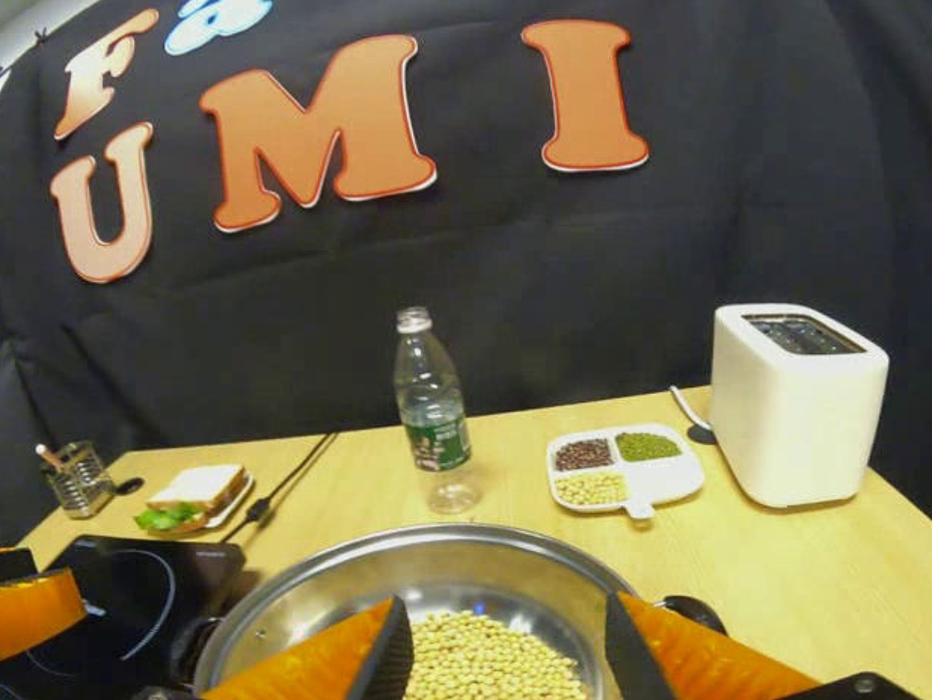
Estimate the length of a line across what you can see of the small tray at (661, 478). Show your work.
Real size ≈ 15.8 cm
Opposite edges: (546, 472), (702, 472)
Size in pixels = 702 − 546 = 156 px
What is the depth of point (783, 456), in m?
0.344
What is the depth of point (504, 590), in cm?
32.5
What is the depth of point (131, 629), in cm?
25.3
